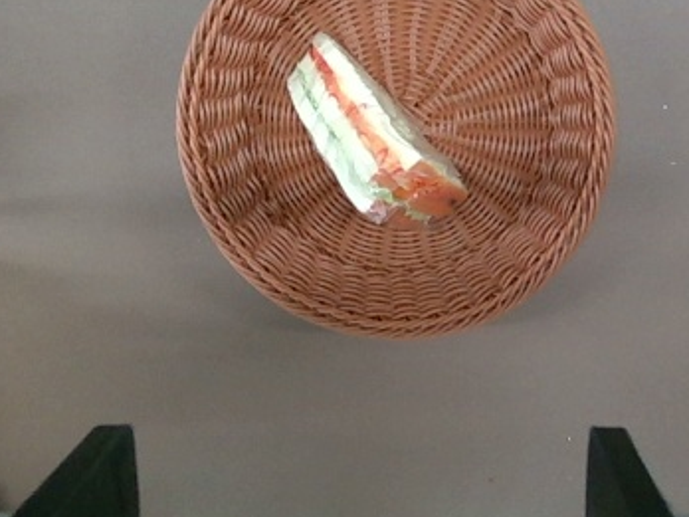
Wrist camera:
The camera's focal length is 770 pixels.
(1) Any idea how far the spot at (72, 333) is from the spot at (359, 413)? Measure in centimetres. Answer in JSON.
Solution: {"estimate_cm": 23.4}
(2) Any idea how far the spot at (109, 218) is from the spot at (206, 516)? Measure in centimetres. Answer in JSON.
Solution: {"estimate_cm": 26.0}
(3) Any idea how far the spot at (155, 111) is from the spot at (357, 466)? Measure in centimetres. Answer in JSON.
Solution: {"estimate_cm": 32.2}
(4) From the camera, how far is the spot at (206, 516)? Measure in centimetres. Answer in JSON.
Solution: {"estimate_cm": 67.1}
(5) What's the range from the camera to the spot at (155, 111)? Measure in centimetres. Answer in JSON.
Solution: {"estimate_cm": 57.4}
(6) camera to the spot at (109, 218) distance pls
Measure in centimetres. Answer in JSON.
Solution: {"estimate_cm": 60.3}
